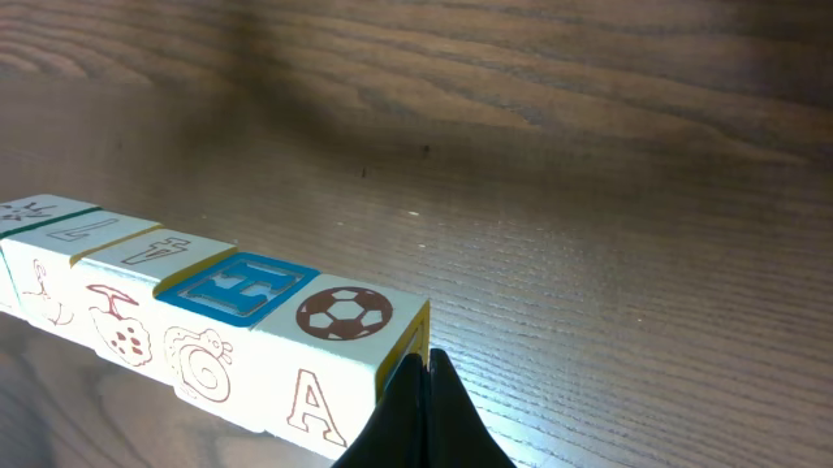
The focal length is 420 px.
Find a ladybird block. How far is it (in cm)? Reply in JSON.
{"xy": [44, 248], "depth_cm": 12.6}
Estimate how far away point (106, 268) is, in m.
0.117
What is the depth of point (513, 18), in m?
0.213
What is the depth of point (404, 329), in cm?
9.7
